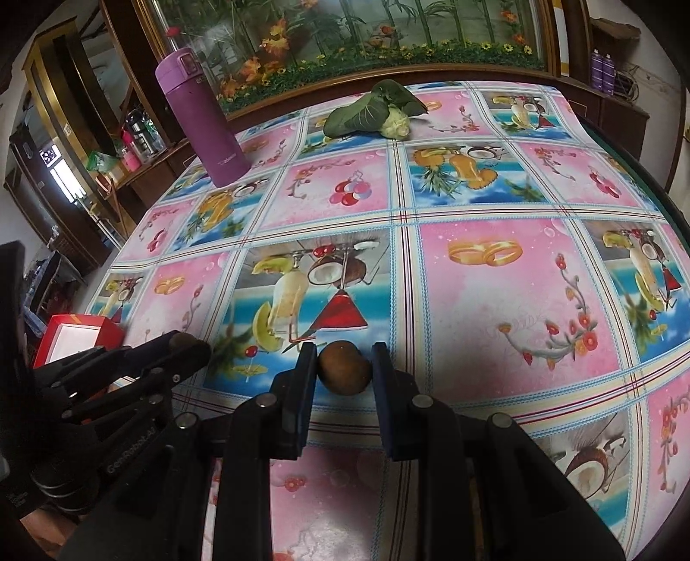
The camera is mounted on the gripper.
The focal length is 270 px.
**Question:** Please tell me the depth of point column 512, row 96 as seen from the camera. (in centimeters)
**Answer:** Close to 27.7 cm.

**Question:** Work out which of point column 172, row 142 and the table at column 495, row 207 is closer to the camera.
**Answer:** The table at column 495, row 207 is closer to the camera.

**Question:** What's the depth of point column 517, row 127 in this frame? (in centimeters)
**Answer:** I'd estimate 26.4 cm.

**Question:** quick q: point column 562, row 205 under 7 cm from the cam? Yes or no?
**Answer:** No

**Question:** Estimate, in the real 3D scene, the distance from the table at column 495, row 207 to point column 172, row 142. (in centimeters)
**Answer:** Somewhere around 165.2 cm.

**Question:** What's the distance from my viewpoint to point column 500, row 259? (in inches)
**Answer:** 6.0 in or so.

